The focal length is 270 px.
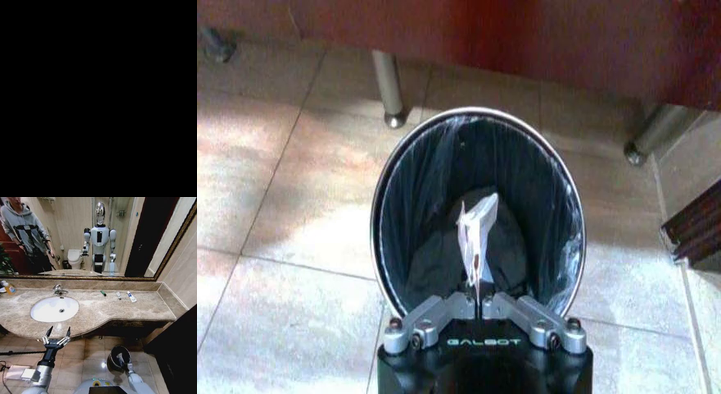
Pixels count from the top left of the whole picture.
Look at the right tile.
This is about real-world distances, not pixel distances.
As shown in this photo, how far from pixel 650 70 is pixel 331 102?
0.738m

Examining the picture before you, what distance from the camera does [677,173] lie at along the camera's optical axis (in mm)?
608

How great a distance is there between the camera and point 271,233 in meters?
0.591

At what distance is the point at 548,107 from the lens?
742mm

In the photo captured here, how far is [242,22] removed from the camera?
1.623 feet

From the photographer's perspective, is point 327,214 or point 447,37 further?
point 327,214

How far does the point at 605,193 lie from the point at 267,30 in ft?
2.499

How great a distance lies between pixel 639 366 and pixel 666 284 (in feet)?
0.507

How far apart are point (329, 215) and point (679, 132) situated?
81.7 cm

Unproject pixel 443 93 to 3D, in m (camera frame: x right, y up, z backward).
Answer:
(-0.051, 0.229, -0.747)

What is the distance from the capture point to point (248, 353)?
0.503 metres

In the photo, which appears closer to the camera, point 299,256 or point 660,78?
point 660,78

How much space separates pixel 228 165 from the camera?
2.118 feet

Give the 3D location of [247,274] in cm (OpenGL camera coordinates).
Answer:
(-44.8, -11.1, -55.7)

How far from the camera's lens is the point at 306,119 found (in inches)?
27.85

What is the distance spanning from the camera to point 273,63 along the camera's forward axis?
0.771m

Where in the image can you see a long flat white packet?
(478, 238)
